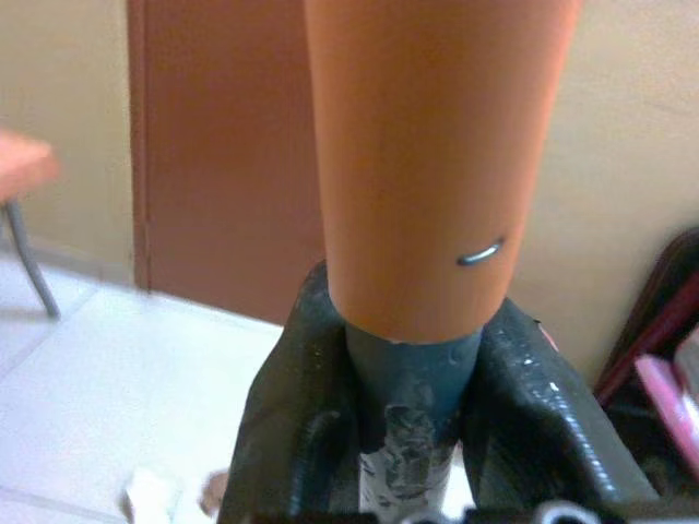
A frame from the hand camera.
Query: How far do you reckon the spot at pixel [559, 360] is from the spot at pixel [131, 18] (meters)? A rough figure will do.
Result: 1.11 meters
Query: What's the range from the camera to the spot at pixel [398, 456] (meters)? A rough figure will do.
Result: 0.07 meters
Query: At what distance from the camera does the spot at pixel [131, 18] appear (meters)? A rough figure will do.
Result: 0.91 meters
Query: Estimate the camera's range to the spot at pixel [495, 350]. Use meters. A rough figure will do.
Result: 0.07 meters
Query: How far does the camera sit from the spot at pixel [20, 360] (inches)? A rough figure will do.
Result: 39 inches
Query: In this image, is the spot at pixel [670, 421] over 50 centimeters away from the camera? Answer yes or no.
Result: yes
